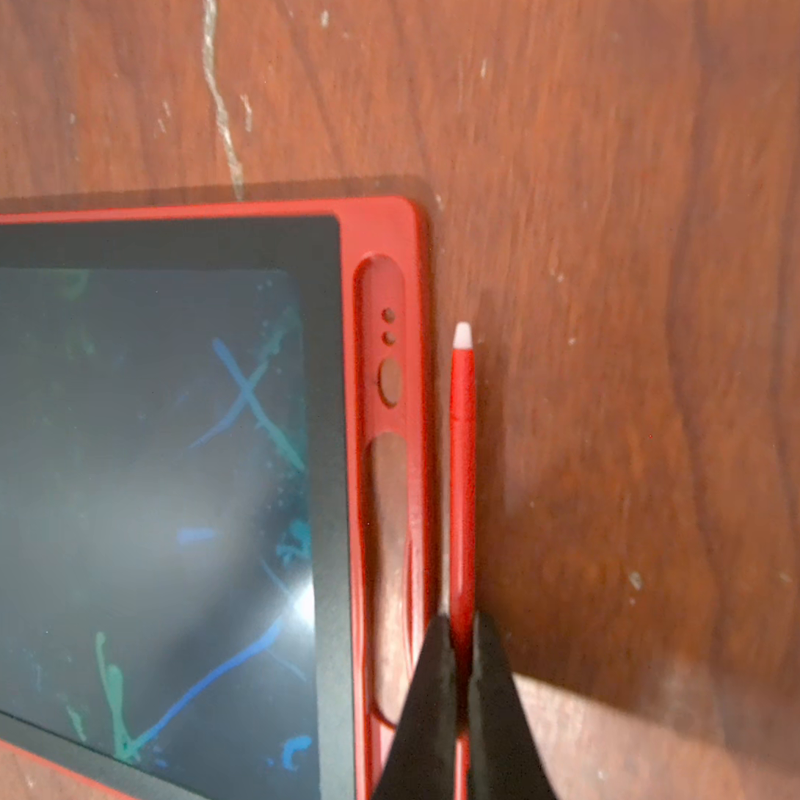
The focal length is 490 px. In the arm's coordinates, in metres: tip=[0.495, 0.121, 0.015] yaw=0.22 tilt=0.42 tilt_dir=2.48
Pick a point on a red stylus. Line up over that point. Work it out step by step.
Red stylus: pixel (462, 481)
Where the gripper would land: (471, 649)
Offset right in the picture ≈ 0.000 m
Offset up in the picture ≈ 0.033 m
Picture right, in the arm's axes = (cos(yaw), sin(yaw)) = (cos(0.22), sin(0.22)) = (0.976, 0.218)
Picture up, in the arm's axes = (-sin(yaw), cos(yaw)) = (-0.218, 0.976)
Move = offset right × picture right + offset up × picture up = 0.000 × (0.976, 0.218) + 0.033 × (-0.218, 0.976) = (-0.007, 0.032) m
New position = tip + move = (0.495, 0.121) + (-0.007, 0.032) = (0.488, 0.153) m
Length of the move = √((-0.007)² + 0.032²) = 0.033 m
Lined up before moving (within 0.02 m)? 0.033 ≥ 0.02, so no
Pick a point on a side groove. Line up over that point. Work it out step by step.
Side groove: pixel (389, 542)
Where the gripper would land: (471, 649)
Offset right in the picture ≈ -0.016 m
Offset up in the picture ≈ 0.018 m
Picture right, in the arm's axes = (cos(yaw), sin(yaw)) = (cos(0.22), sin(0.22)) = (0.976, 0.218)
Picture up, in the arm's axes = (-sin(yaw), cos(yaw)) = (-0.218, 0.976)
Move = offset right × picture right + offset up × picture up = -0.016 × (0.976, 0.218) + 0.018 × (-0.218, 0.976) = (-0.020, 0.014) m
New position = tip + move = (0.495, 0.121) + (-0.020, 0.014) = (0.475, 0.135) m
Length of the move = √((-0.020)² + 0.014²) = 0.024 m
Lined up before moving (within 0.02 m)? 0.024 ≥ 0.02, so no
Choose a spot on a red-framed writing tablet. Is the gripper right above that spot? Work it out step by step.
Red-framed writing tablet: pixel (67, 465)
Where the gripper would land: (471, 649)
Offset right in the picture ≈ -0.101 m
Offset up in the picture ≈ 0.024 m
Picture right, in the arm's axes = (cos(yaw), sin(yaw)) = (cos(0.22), sin(0.22)) = (0.976, 0.218)
Picture up, in the arm's axes = (-sin(yaw), cos(yaw)) = (-0.218, 0.976)
Move = offset right × picture right + offset up × picture up = -0.101 × (0.976, 0.218) + 0.024 × (-0.218, 0.976) = (-0.104, 0.001) m
New position = tip + move = (0.495, 0.121) + (-0.104, 0.001) = (0.391, 0.122) m
Length of the move = √((-0.104)² + 0.001²) = 0.104 m
Lined up (within 0.02 m)? 0.104 ≥ 0.02, so no
